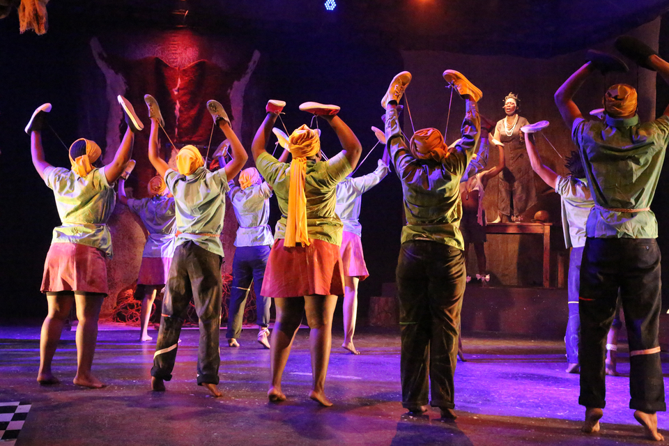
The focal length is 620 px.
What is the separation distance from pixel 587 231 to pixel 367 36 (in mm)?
5802

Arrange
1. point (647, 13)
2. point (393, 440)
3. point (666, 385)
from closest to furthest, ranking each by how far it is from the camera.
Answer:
point (393, 440), point (666, 385), point (647, 13)

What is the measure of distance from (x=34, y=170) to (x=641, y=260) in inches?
295

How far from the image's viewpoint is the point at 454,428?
3.09 meters

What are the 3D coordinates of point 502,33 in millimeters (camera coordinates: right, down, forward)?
(2305, -2591, 8523)

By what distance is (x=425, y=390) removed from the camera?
3420mm

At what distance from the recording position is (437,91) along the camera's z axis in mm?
8617

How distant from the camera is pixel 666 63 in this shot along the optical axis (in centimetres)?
321

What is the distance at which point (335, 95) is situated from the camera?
8633 millimetres

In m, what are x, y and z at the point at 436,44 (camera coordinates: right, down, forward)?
(1.41, -2.47, 8.60)

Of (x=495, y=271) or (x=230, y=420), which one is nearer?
(x=230, y=420)

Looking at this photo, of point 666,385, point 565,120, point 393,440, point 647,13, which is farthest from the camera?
point 647,13

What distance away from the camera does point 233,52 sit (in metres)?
8.31

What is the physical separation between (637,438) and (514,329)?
4594 mm

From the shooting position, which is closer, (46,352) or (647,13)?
(46,352)

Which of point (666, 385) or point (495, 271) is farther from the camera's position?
point (495, 271)

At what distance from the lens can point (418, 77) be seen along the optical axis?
858 centimetres

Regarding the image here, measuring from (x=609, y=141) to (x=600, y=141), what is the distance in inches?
1.7

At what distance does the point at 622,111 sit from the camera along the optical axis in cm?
317

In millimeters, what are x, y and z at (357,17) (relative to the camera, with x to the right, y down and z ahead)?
(300, -2716, 8234)

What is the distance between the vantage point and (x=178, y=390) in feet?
12.9

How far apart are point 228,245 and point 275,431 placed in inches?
219

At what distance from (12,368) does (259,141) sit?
2.66 metres
